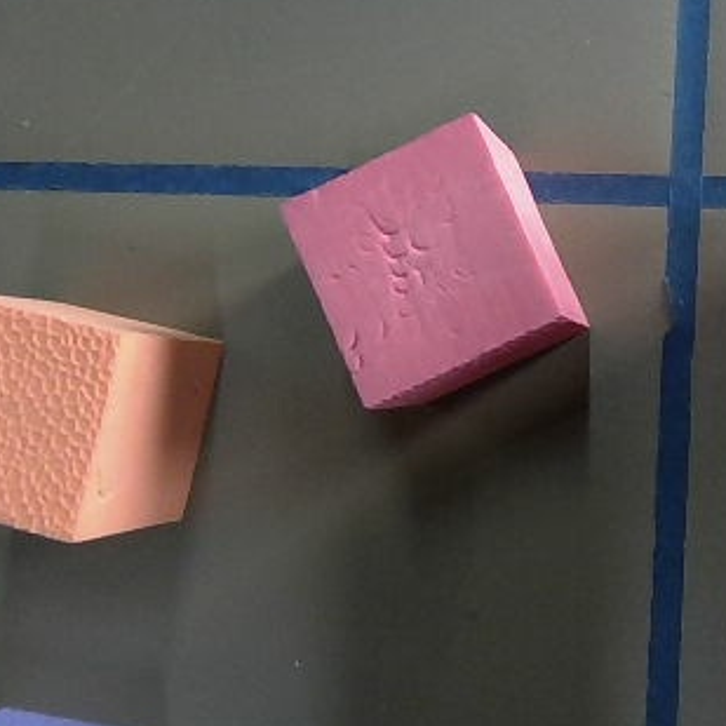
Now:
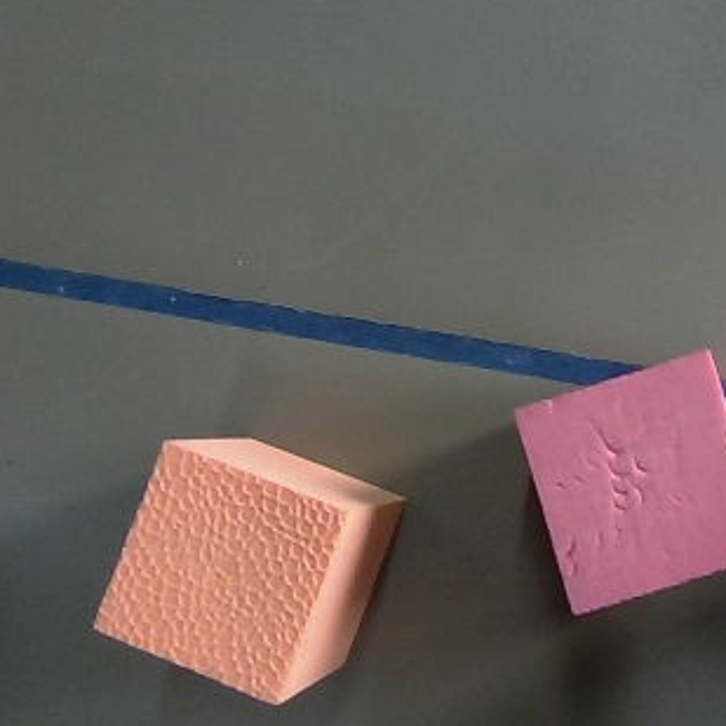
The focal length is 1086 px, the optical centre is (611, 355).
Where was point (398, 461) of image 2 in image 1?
[211, 307]
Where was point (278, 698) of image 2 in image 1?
[74, 537]
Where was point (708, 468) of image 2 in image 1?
[486, 236]
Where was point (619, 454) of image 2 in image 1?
[393, 236]
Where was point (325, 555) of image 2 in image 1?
[103, 382]
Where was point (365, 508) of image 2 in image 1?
[154, 339]
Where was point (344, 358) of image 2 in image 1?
[143, 206]
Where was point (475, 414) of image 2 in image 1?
[284, 245]
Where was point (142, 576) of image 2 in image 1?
out of view
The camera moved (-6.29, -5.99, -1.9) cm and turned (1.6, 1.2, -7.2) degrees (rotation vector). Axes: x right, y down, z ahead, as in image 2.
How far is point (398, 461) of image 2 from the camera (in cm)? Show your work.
Same point in image 1: (211, 307)
Lens distortion: small
Without the rotation = (211, 307) rotated by (-1.6, -1.2, 7.2) degrees = (193, 286)
Shift in x = 193 − 398 = -205 px
Pixels from centre = 193 − 611 = -418 px
Depth = (focal length × move right − pixels from centre × move ahead) ÷ shift = (1086 × (-6.29) − (-418) × (-1.9)) ÷ (-205) = (-6830.94 − 794.2) ÷ (-205) = -7625.14 ÷ (-205) = 37.2 cm
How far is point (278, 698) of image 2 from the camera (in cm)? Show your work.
Same point in image 1: (74, 537)
Lens distortion: small
Without the rotation = (74, 537) rotated by (-1.6, -1.2, 7.2) degrees = (22, 499)
Shift in x = 22 − 278 = -256 px
Pixels from centre = 22 − 611 = -589 px
Depth = (focal length × move right − pixels from centre × move ahead) ÷ shift = (1086 × (-6.29) − (-589) × (-1.9)) ÷ (-256) = (-6830.94 − 1119.1) ÷ (-256) = -7950.04 ÷ (-256) = 31.1 cm
